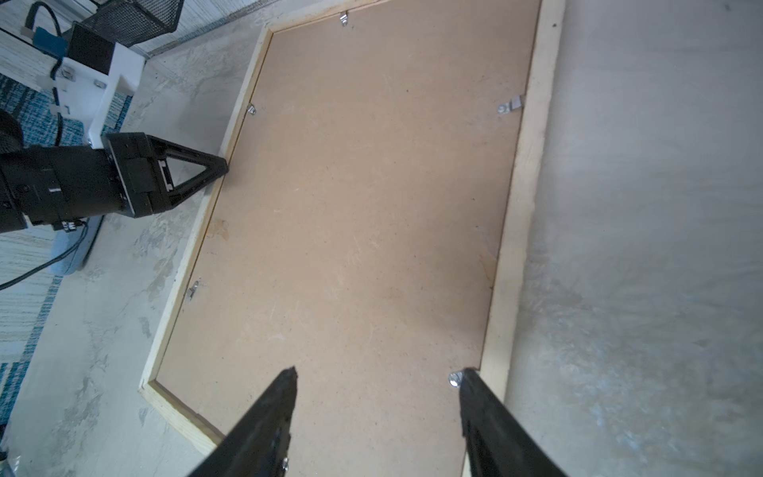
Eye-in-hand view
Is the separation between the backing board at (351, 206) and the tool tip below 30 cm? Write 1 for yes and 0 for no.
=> 1
